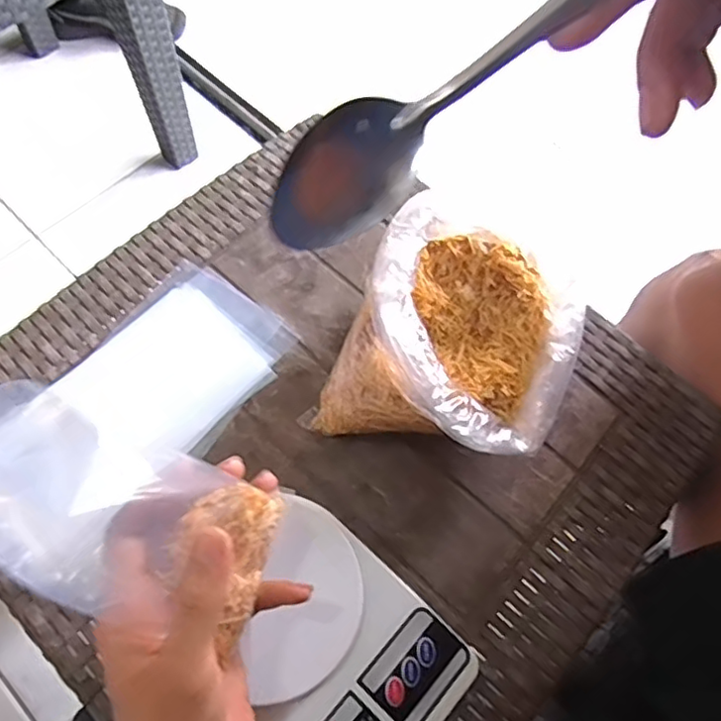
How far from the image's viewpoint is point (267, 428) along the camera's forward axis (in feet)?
1.49

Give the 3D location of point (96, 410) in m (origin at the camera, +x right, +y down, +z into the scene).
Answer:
(-0.187, 0.035, 0.440)

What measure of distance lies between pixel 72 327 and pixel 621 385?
0.42 meters

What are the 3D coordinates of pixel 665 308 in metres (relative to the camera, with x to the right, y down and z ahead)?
(0.252, -0.043, 0.514)

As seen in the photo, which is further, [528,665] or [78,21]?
[78,21]

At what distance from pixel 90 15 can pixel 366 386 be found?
42.75 inches

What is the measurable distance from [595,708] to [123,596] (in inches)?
15.63

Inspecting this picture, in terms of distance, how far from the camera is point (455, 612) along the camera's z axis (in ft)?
1.33

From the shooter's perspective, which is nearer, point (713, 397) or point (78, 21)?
point (713, 397)

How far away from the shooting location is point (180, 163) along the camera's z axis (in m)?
1.06

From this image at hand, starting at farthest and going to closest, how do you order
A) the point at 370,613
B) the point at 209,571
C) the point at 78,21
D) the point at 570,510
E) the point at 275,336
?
the point at 78,21, the point at 275,336, the point at 570,510, the point at 370,613, the point at 209,571

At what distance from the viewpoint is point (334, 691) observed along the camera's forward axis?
14.31 inches

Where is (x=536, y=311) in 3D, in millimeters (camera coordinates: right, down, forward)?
(117, -33, 412)

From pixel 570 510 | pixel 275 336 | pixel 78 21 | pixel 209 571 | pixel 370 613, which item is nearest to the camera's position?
pixel 209 571

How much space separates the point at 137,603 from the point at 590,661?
0.41 meters

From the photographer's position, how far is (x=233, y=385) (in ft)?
1.51

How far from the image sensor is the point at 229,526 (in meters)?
0.31

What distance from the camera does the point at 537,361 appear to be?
40.4 centimetres

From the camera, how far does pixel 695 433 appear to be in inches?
18.22

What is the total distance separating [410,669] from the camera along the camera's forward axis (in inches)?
14.68

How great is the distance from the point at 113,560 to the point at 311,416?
0.620 feet

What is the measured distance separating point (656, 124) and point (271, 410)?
332 millimetres
